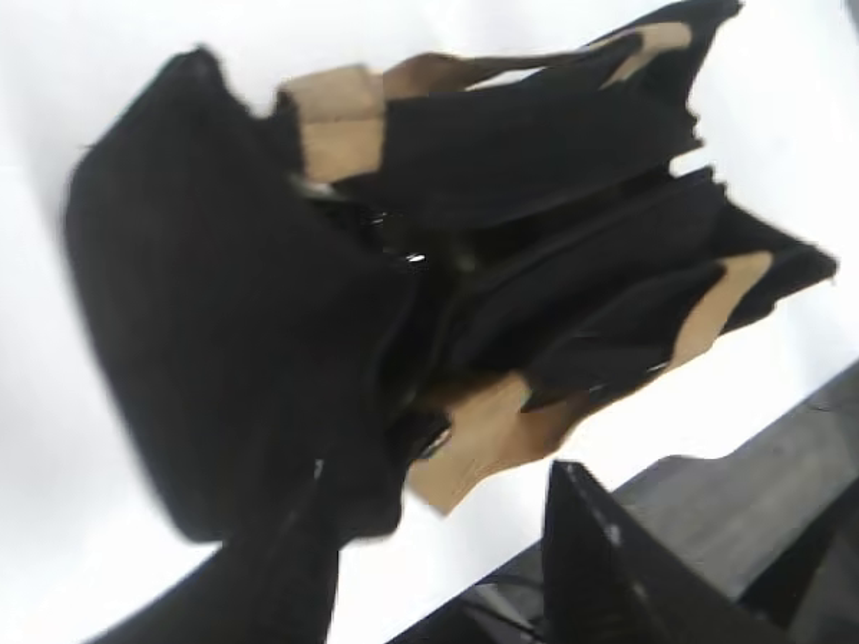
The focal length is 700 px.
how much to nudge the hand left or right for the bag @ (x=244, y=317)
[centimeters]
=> About 6.0 centimeters left, I think.
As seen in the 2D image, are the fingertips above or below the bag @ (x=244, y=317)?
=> The fingertips appear below the bag @ (x=244, y=317) in the 2D image.
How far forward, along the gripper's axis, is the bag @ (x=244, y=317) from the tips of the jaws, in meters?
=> Close to 0.104 meters.
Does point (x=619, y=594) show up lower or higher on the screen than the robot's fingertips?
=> Point (x=619, y=594) is lower in the 2D image.
